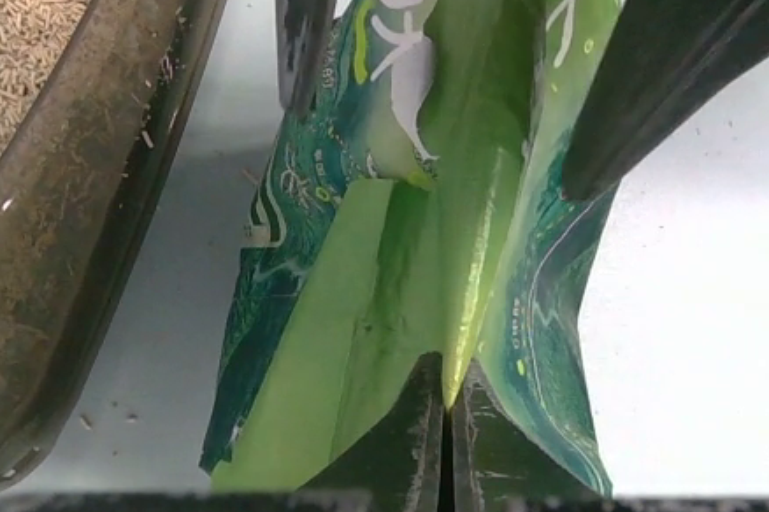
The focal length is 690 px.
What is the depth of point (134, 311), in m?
0.290
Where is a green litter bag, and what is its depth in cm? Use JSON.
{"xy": [415, 223], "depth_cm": 14.7}
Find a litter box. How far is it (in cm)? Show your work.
Pixel: (99, 223)
Edges: (0, 156), (144, 228)
Apparent size = sqrt((144 - 0)^2 + (228 - 156)^2) = 161 px
Physical size ≈ 5.2 cm
Depth = focal length * physical size / apparent size = 690 * 5.2 / 161 = 22.3 cm
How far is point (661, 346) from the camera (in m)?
0.344
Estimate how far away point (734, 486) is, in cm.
34.1
